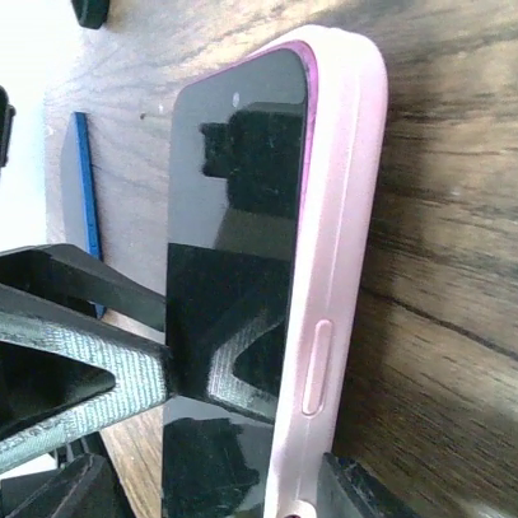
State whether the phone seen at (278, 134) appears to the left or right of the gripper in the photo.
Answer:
Right.
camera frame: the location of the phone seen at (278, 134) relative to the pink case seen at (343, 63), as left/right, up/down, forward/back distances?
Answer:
1 centimeter to the left / 1 centimeter down / 1 centimeter forward.
